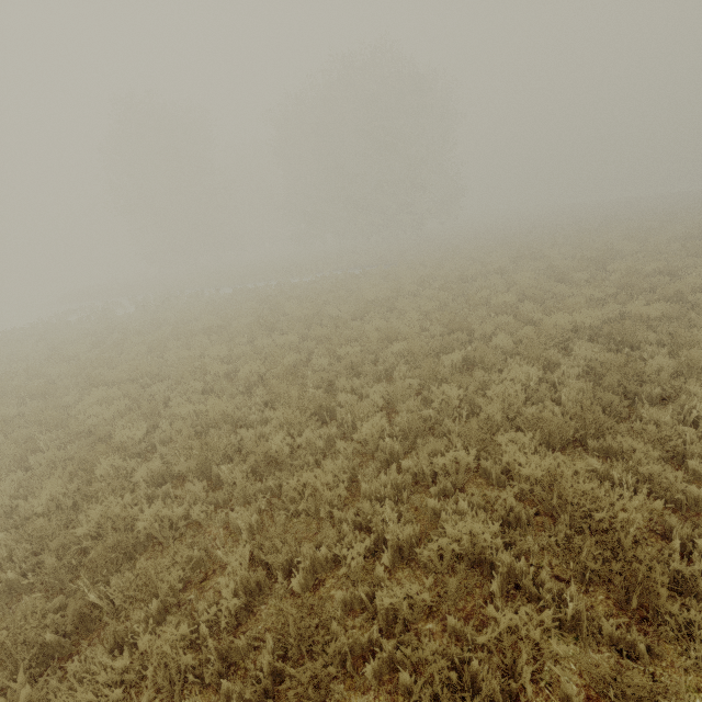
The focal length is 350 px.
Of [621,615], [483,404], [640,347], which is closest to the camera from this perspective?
[621,615]

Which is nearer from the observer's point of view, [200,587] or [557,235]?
[200,587]

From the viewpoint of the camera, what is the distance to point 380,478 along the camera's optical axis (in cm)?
472

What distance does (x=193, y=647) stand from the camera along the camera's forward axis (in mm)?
3234

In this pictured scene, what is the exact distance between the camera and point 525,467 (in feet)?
14.0

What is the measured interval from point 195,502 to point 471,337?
7187 mm

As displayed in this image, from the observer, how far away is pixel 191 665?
306 cm

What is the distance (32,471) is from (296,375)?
5.15m

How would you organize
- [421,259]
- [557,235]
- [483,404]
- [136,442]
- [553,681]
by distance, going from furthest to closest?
[557,235] → [421,259] → [136,442] → [483,404] → [553,681]

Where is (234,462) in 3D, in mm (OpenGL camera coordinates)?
(-1778, -1695, -5344)

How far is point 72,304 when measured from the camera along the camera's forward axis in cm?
3362

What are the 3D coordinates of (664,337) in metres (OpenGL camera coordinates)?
(5.96, 0.26, -6.68)

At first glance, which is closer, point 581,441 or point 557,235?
point 581,441

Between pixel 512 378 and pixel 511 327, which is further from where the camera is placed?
pixel 511 327

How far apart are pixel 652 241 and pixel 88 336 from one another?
25522mm

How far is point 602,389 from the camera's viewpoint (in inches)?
227

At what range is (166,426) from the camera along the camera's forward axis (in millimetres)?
6742

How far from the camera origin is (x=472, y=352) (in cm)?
718

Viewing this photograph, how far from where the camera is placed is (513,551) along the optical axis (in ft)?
11.4
